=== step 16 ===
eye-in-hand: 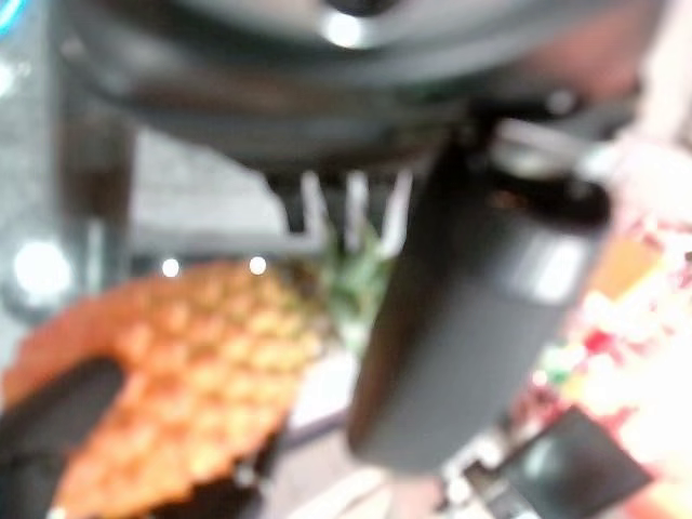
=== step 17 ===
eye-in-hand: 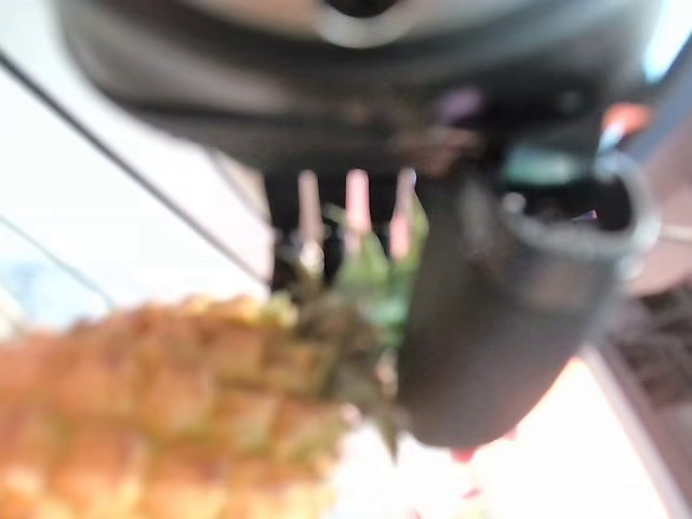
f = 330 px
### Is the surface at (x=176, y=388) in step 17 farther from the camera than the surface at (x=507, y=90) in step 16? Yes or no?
Yes.

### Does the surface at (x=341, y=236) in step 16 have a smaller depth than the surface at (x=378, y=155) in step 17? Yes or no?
No.

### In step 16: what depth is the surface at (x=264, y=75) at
4.3 cm.

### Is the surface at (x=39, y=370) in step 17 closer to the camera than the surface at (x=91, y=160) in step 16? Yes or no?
Yes.

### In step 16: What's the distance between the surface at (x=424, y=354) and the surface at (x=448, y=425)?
2.0 cm.

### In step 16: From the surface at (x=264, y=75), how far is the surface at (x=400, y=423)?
7.1 cm.

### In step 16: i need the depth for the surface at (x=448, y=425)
7.0 cm.

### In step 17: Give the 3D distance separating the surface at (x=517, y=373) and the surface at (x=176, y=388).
7.9 cm.

